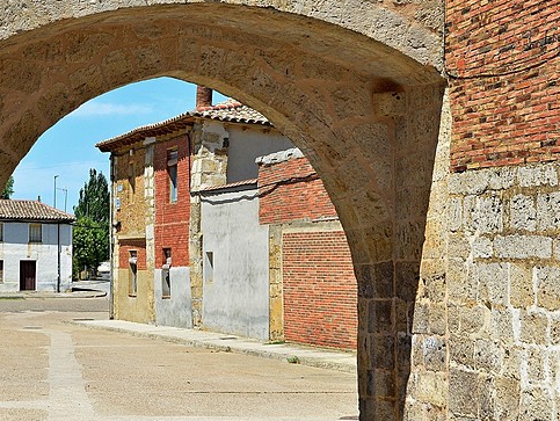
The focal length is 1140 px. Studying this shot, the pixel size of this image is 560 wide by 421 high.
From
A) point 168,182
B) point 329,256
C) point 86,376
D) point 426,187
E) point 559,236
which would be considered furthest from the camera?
point 168,182

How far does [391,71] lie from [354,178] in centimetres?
86

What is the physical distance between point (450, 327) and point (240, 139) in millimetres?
20381

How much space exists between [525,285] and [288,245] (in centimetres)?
1471

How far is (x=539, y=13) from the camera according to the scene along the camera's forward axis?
679 cm

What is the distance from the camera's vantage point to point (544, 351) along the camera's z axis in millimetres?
6672

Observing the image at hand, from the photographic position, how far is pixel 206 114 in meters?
26.4

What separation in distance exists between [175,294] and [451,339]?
21.1m

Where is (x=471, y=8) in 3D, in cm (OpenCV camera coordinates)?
(125, -132, 748)

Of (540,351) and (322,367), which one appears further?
(322,367)

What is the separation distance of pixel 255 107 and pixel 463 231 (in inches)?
78.3

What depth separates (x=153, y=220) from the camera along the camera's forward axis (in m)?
30.2

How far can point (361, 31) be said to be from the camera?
754cm

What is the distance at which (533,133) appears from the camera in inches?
267

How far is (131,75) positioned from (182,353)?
13.8 metres

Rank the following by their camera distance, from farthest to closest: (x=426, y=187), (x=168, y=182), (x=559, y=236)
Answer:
(x=168, y=182) > (x=426, y=187) > (x=559, y=236)

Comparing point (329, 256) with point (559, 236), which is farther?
point (329, 256)

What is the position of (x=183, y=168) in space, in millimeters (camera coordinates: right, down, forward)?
(-2369, -1028, 27867)

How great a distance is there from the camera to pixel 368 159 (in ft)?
27.8

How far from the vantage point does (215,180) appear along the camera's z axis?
26.9m

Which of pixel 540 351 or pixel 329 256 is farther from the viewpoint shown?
pixel 329 256

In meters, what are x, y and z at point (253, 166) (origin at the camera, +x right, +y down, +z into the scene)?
(-0.66, -1.08, 27.85)

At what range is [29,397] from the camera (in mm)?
13122
